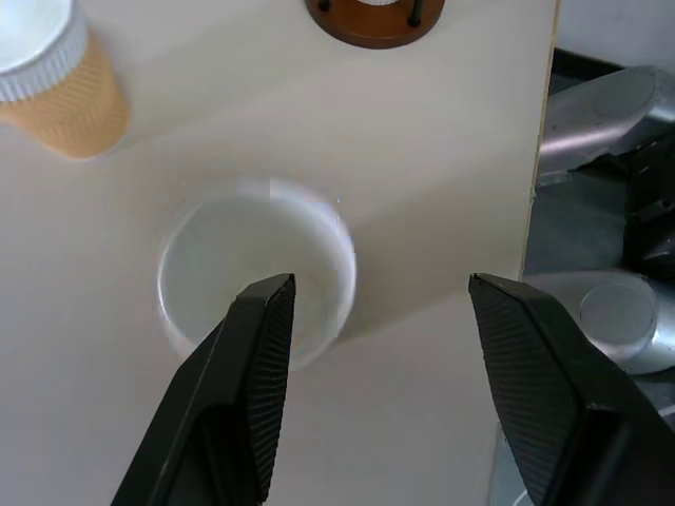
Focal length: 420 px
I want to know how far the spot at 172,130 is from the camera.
Approx. 11.1 inches
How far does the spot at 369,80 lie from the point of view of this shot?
Approx. 11.6 inches
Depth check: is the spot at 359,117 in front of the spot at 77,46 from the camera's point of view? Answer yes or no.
No
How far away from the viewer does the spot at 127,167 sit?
Approx. 10.8 inches
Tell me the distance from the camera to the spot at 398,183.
Approx. 10.8 inches
